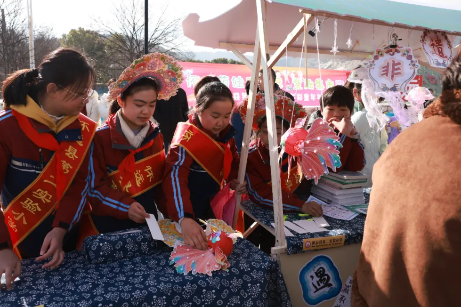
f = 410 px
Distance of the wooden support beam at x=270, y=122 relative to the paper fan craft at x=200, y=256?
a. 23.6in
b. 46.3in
a. 23.6in
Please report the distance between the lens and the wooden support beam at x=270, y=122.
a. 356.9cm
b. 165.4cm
b. 165.4cm
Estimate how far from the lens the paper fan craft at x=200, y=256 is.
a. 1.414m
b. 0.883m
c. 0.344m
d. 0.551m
a. 1.414m
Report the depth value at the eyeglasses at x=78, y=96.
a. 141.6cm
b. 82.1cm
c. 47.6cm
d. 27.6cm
a. 141.6cm
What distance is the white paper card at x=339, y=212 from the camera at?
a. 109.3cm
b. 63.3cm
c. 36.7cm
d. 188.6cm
d. 188.6cm
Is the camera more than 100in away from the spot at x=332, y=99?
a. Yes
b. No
b. No
